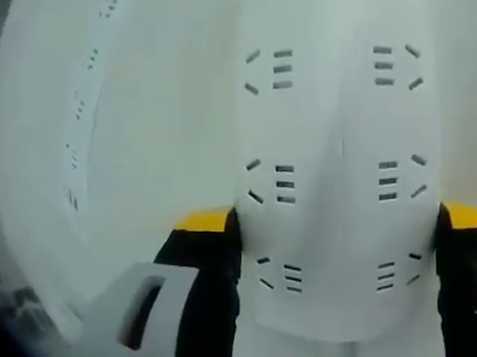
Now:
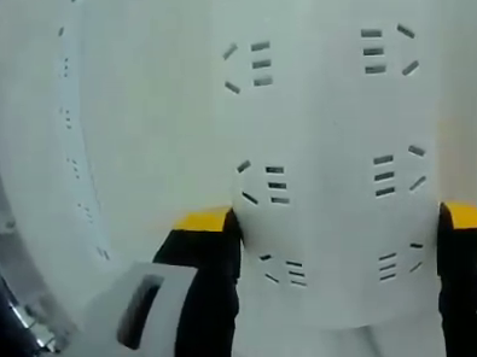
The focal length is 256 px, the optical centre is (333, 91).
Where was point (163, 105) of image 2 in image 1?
[206, 92]
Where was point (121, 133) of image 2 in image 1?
[147, 98]
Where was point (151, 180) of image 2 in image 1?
[162, 156]
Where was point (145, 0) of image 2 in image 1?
out of view
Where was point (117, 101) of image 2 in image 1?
[155, 67]
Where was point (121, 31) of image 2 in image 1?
[185, 2]
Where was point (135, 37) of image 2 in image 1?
[199, 15]
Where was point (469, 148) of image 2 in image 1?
hidden
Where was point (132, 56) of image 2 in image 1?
[189, 31]
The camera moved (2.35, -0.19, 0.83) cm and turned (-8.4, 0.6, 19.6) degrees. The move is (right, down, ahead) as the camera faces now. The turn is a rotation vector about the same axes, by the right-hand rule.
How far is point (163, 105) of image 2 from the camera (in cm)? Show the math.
In image 1: (206, 92)
Lens distortion: too large to triangulate
Depth by eye ~ 11.6 cm
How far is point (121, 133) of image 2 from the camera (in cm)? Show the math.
In image 1: (147, 98)
Lens distortion: too large to triangulate
Depth by eye ~ 11.8 cm
